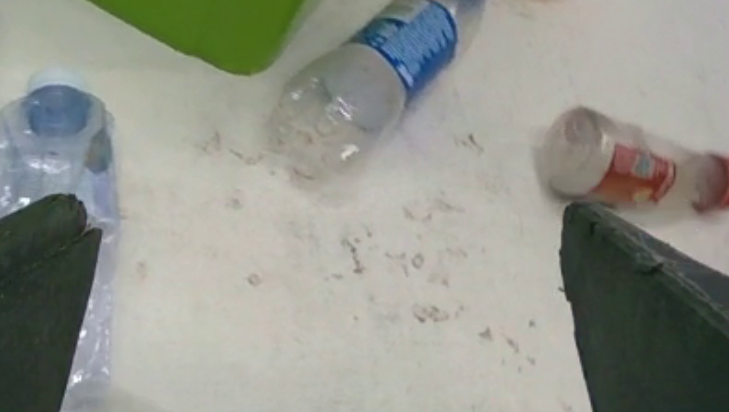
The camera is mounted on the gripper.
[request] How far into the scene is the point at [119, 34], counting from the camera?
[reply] 474 mm.
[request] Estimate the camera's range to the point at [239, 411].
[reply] 388 mm.
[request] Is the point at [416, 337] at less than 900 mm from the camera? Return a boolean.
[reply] True
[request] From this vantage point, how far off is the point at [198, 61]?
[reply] 485 mm.
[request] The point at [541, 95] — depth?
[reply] 587 mm.
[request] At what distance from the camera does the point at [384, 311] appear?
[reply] 445 mm.
